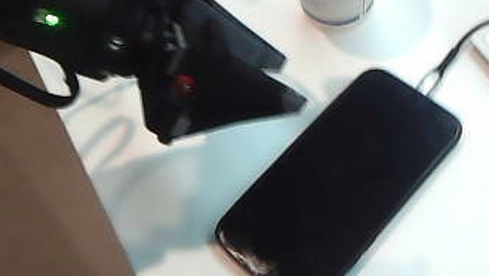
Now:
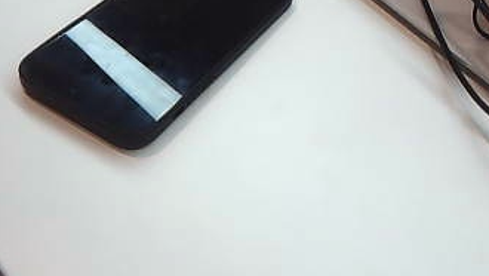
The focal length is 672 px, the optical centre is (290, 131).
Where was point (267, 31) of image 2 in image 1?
[432, 177]
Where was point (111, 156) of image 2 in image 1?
out of view
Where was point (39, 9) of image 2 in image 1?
[234, 154]
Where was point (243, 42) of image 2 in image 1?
[405, 199]
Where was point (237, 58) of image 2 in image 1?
[400, 211]
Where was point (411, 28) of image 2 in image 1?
out of view
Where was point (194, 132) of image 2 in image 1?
out of view
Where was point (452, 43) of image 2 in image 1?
out of view
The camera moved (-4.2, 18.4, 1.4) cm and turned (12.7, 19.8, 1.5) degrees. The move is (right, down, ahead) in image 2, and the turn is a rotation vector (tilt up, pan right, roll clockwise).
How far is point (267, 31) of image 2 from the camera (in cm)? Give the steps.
Same point in image 1: (432, 177)
Lens distortion: small
Without the rotation = (432, 177) rotated by (-12.7, -19.8, -1.5) degrees = (200, 331)
Disparity in y = 331 − 31 = 300 px
Pixels from centre = 331 − 131 = 200 px
Depth = (focal length × move down − pixels from centre × move ahead) / disparity = (672 × 18.4 − 200 × 1.4) / 300 = (12364.8 − 280) / 300 = 12084.8 / 300 = 40.3 cm
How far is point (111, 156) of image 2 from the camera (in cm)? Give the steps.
Same point in image 1: out of view, so can't triangulate
Depth ≈ 32.9 cm
